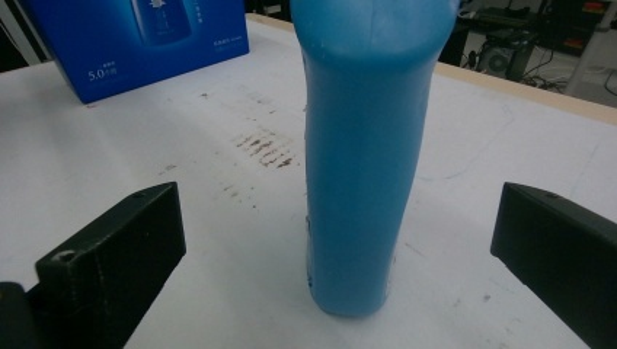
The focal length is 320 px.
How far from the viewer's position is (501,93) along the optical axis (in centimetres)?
37.0

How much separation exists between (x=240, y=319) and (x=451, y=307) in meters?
0.118

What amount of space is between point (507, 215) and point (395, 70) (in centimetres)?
5.1

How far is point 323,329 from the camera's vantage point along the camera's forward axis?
170 millimetres

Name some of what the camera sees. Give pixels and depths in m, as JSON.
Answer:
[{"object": "box", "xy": [144, 37], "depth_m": 0.396}, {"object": "bottle", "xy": [364, 159], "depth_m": 0.107}]

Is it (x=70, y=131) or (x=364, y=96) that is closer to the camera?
(x=364, y=96)

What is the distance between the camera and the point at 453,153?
0.932 ft

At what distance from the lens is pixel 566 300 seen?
72 mm

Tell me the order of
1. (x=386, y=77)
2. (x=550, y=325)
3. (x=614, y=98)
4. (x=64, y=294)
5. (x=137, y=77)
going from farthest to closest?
1. (x=614, y=98)
2. (x=137, y=77)
3. (x=550, y=325)
4. (x=386, y=77)
5. (x=64, y=294)

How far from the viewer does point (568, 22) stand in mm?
1805

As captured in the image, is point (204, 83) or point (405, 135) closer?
point (405, 135)

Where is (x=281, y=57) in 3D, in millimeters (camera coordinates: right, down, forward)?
(-41, -180, 488)

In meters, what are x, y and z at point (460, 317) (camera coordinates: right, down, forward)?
(0.083, 0.078, 0.171)

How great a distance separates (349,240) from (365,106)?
60 mm

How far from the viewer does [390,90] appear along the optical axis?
0.301ft

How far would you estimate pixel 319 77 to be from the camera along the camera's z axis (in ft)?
0.313

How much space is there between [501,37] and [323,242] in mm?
1711

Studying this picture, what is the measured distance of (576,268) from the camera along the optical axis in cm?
6.9
